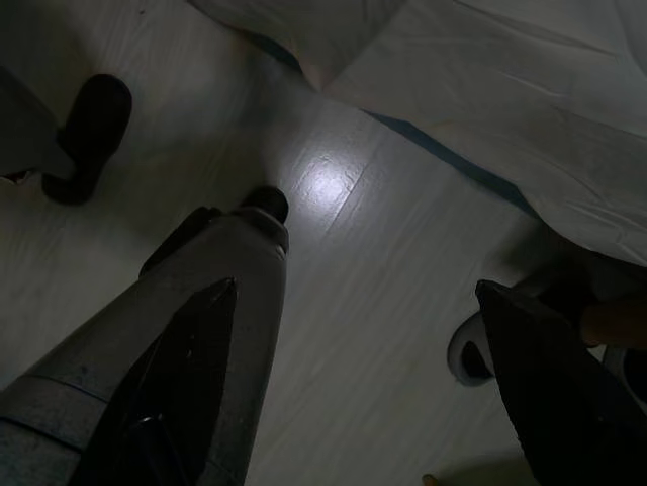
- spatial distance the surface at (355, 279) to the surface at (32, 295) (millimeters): 488
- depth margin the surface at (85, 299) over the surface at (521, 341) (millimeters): 536
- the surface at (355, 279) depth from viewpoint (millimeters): 644
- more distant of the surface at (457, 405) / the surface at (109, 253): surface at (457, 405)
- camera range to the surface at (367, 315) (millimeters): 661
